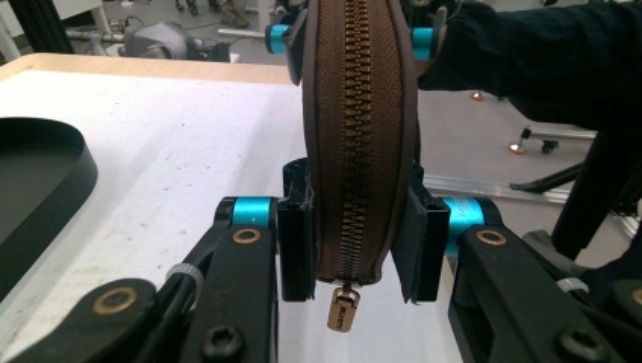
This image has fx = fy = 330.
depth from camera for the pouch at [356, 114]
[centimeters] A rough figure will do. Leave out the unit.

8

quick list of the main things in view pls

zip pouch, gripper fingers, table, black tray, someone's arm

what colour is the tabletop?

white

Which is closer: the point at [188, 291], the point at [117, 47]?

point at [188, 291]

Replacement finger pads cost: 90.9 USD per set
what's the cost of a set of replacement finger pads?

90.9 USD

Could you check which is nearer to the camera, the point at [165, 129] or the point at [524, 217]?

point at [165, 129]

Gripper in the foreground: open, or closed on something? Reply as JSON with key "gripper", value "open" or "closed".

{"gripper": "closed"}

